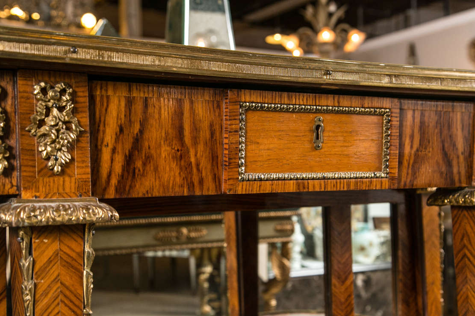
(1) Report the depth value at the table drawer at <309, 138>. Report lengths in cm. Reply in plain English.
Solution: Along the camera's viewing axis, the table drawer at <309, 138> is 100.1 cm out.
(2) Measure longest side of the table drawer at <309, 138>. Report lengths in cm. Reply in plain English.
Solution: In real life, the table drawer at <309, 138> is about 20.3 cm long.
